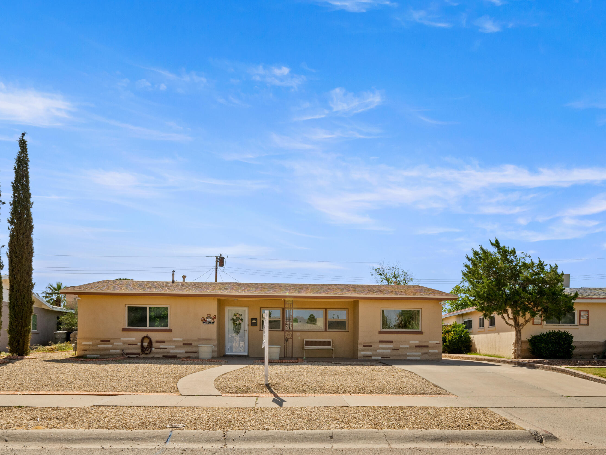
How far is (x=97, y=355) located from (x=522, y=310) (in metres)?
16.8

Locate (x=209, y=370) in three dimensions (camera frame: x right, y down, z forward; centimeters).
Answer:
(-263, 402, 1568)

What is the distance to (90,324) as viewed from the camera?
69.9ft

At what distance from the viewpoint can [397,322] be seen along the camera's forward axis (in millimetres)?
22213

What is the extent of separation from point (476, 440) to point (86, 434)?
18.3 feet

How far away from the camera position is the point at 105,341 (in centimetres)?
2125

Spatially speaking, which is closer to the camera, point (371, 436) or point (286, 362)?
point (371, 436)

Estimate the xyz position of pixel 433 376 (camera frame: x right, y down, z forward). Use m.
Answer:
(3.55, 4.05, 15.19)

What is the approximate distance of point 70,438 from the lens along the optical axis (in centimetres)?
777

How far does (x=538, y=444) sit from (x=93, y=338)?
1750cm

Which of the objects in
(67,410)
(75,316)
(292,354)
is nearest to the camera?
(67,410)

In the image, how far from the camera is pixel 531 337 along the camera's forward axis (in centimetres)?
2399

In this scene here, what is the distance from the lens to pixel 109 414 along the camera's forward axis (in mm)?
9065

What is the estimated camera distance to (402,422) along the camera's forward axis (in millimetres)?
8776

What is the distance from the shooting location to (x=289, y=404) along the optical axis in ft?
34.0

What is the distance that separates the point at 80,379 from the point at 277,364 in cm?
647

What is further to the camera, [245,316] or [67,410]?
[245,316]

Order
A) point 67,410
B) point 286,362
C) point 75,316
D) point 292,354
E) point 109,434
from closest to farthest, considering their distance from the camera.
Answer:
point 109,434, point 67,410, point 286,362, point 292,354, point 75,316

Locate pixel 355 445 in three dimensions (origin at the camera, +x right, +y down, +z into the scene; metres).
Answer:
(0.73, 3.04, 7.81)

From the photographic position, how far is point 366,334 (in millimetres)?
21876

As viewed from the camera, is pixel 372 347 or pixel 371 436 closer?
pixel 371 436

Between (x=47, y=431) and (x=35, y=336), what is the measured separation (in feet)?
82.4

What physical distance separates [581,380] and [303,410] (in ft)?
30.6
